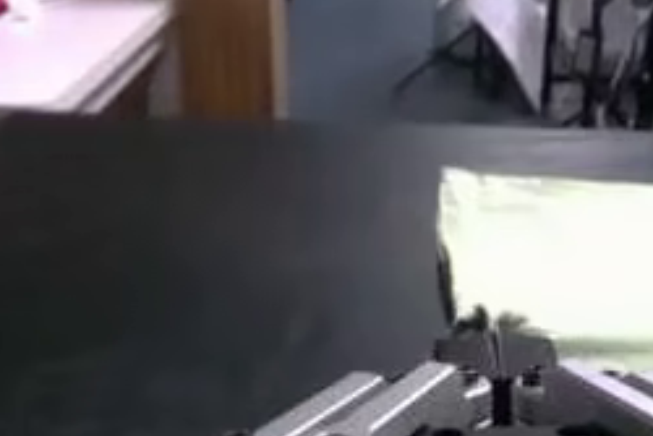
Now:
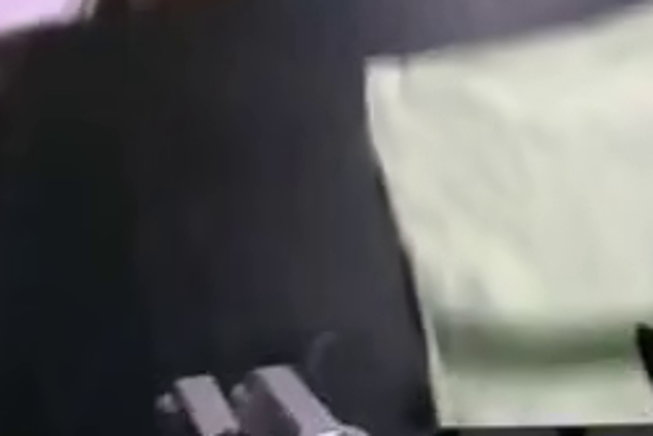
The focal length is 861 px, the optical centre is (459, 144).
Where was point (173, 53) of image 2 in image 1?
[155, 175]
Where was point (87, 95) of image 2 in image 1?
[33, 197]
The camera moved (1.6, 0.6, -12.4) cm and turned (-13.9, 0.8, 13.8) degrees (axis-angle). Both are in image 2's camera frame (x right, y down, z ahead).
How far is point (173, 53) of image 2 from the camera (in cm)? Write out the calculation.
Match in image 1: (155, 175)
Lens distortion: small
Corrected for the turn = (155, 175) rotated by (13.9, -0.8, -13.8) degrees = (129, 41)
Parallax in x = 129 - 173 = -44 px
Pixels from centre = 129 - 459 = -330 px
Depth = (focal length · move right - pixels from centre · move ahead) / parallax = (861 · 1.6 - (-330) · (-12.4)) / (-44) = (1377.6 - 4092) / (-44) = -2714.4 / (-44) = 61.7 cm
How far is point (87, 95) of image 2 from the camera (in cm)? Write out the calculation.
Match in image 1: (33, 197)
Lens distortion: small
Corrected for the turn = (33, 197) rotated by (13.9, -0.8, -13.8) degrees = (18, 92)
Parallax in x = 18 - 87 = -69 px
Pixels from centre = 18 - 459 = -441 px
Depth = (focal length · move right - pixels from centre · move ahead) / parallax = (861 · 1.6 - (-441) · (-12.4)) / (-69) = (1377.6 - 5468.4) / (-69) = -4090.8 / (-69) = 59.3 cm
